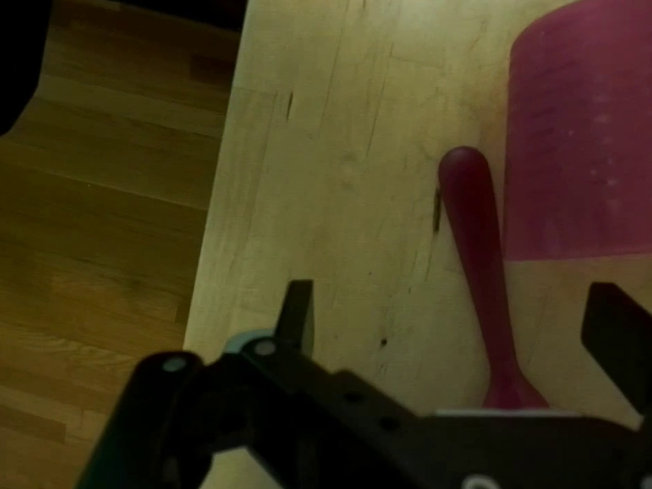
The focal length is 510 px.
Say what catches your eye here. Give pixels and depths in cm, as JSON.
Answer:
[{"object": "dark pink utensil", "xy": [478, 253], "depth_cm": 21.9}]

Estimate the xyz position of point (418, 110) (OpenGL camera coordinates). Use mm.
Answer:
(41, 59, -221)

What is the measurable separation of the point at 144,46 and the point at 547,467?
4.143 ft

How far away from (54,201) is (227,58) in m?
0.551

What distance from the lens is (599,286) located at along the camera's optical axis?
5.83 inches

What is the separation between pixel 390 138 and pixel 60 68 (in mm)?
1224

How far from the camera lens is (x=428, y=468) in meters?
0.071

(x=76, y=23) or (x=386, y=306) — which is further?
(x=76, y=23)

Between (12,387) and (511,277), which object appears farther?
(12,387)

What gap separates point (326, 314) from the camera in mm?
238

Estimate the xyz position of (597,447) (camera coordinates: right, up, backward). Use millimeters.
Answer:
(47, -35, -85)

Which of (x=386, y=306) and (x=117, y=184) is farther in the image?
(x=117, y=184)

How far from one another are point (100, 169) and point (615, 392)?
122.6 cm

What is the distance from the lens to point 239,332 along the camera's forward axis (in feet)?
0.808

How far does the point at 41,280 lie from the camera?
4.250 feet

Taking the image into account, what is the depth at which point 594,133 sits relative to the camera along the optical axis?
0.147 meters

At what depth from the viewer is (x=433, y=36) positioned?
21.6 cm

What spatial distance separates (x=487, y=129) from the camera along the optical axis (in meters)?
0.217
